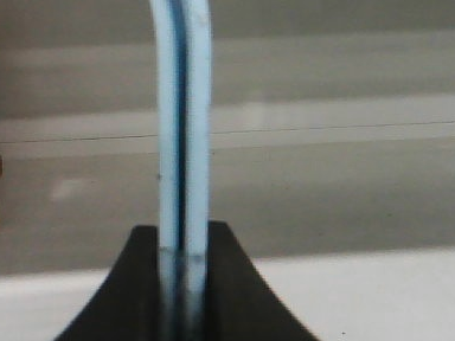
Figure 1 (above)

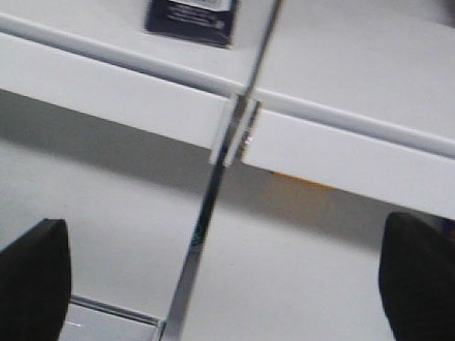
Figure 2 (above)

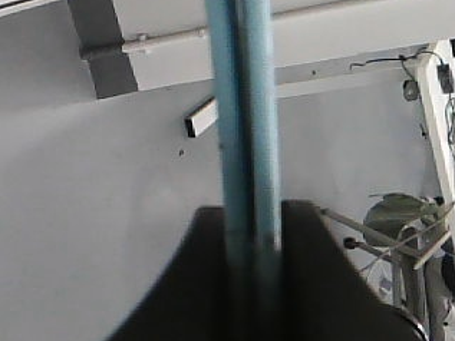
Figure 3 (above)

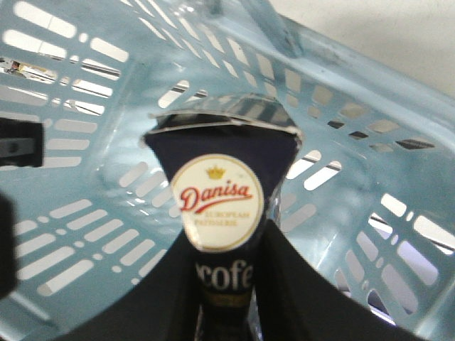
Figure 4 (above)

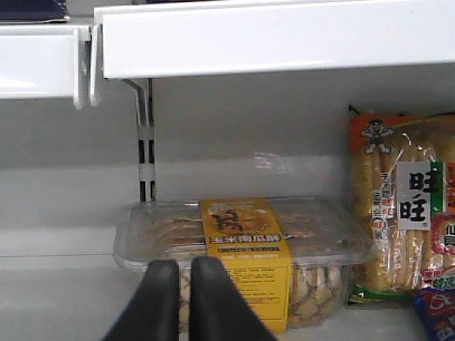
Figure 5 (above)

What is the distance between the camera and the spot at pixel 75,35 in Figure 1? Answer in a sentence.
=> That's 0.550 meters.
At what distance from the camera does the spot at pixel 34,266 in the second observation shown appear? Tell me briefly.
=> Looks like 0.101 meters.
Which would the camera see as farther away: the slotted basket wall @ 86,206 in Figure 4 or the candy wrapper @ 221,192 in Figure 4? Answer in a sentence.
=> It would be the slotted basket wall.
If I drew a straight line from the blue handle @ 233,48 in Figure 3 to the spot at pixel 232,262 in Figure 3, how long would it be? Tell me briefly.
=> 0.028 meters
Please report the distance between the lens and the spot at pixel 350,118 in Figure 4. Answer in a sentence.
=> The spot at pixel 350,118 in Figure 4 sits about 0.195 meters away.
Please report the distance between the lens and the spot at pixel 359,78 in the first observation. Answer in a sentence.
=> It's about 0.633 meters away.
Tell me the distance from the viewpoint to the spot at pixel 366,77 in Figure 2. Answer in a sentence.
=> It's 0.244 meters away.
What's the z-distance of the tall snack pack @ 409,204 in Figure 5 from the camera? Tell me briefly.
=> About 0.577 meters from the camera.
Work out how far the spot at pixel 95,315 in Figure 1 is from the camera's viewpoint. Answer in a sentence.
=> Its depth is about 0.084 meters.
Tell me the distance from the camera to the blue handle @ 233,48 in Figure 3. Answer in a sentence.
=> That's 0.092 meters.
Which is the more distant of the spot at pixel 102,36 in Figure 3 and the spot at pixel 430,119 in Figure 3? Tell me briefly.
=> the spot at pixel 430,119 in Figure 3
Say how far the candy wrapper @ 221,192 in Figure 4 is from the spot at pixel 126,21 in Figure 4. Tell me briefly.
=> Around 0.217 meters, point to point.
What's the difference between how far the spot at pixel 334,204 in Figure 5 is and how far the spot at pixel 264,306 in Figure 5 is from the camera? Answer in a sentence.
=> That's about 0.108 meters.
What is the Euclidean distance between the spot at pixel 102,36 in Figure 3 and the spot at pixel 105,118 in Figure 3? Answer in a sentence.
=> I'd say 0.200 meters.
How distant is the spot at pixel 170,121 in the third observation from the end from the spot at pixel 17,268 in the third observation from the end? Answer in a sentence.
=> That's roughly 0.654 meters.
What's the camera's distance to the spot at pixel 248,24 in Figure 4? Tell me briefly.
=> Maybe 0.142 meters.
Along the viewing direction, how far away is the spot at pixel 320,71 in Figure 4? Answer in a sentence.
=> Its depth is about 0.140 meters.
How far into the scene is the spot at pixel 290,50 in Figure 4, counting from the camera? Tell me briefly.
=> Somewhere near 0.140 meters.
